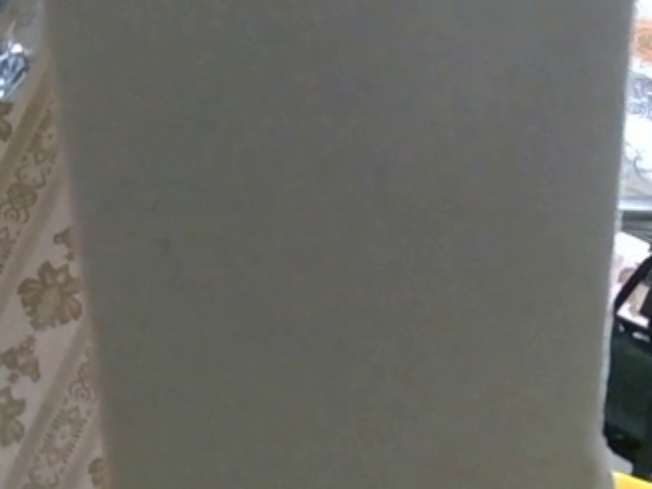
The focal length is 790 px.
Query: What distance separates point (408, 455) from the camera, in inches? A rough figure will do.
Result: 2in
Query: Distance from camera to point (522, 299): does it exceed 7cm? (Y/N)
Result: N
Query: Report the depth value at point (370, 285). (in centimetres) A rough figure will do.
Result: 5cm
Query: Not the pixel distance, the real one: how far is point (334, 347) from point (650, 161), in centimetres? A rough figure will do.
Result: 38cm
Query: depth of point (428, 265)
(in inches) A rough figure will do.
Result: 2in
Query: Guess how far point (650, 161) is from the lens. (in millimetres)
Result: 387mm
